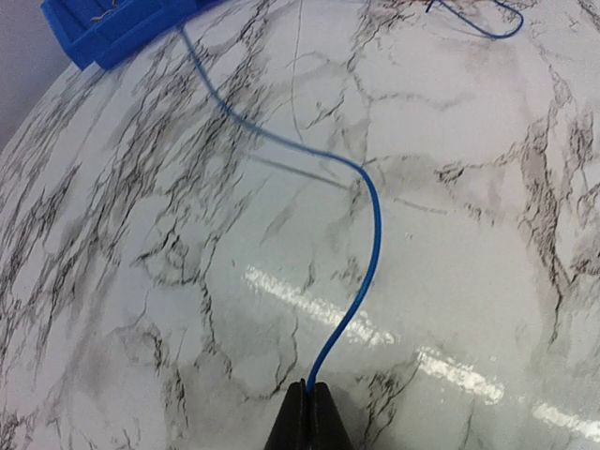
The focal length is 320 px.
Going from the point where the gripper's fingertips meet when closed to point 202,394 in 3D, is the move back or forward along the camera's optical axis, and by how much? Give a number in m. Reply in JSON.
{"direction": "forward", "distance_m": 0.021}

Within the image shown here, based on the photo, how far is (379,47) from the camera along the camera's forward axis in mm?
170

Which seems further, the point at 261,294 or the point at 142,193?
the point at 142,193

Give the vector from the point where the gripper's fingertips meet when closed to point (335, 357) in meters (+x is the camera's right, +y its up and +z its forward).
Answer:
(0.010, 0.008, 0.015)

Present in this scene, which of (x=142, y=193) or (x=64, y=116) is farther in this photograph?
(x=64, y=116)

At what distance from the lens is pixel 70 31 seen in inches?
8.74

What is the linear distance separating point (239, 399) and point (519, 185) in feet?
0.475

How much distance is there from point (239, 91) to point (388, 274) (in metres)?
0.145

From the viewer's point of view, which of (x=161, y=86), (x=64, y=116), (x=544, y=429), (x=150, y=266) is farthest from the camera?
(x=64, y=116)

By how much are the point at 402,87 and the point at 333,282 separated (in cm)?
10.9

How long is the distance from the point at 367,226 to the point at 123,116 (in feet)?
0.713

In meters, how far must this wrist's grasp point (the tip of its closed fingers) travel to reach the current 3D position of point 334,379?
0.015

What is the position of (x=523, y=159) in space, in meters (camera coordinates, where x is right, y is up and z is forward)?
(0.098, 0.032, 0.117)

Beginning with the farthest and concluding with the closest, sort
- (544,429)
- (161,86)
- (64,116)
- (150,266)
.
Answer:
(64,116)
(161,86)
(150,266)
(544,429)

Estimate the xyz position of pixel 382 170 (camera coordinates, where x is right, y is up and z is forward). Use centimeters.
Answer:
(3.3, 2.7, 13.3)

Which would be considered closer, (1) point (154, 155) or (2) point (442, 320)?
(2) point (442, 320)

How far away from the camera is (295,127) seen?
15.7cm

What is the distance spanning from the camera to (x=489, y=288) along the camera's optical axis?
10.2 cm

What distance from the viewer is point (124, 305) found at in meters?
0.142

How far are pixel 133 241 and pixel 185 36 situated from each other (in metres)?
0.219

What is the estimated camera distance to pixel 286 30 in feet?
0.669

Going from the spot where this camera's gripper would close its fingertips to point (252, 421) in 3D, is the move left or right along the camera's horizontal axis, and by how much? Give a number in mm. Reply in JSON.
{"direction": "left", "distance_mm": 21}

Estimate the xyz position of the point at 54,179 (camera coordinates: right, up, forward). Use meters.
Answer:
(-0.224, 0.046, 0.219)

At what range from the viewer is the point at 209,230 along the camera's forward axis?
14.5cm

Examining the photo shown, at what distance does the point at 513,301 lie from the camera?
0.319ft

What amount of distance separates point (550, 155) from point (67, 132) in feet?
1.265

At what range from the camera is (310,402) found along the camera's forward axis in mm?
86
